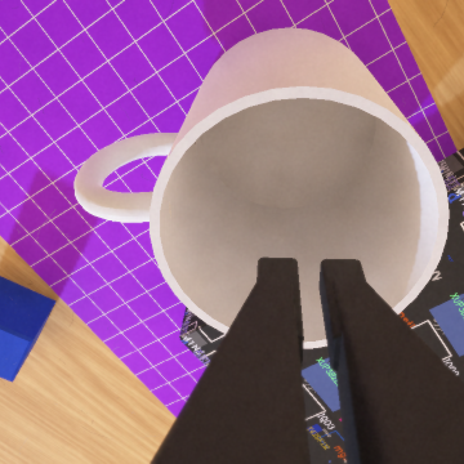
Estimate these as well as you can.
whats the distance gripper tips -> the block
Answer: approximately 20.7 centimeters
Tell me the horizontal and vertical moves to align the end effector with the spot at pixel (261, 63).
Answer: left: 1.3 centimeters, up: 3.9 centimeters
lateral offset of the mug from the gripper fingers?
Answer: left: 0.3 centimeters
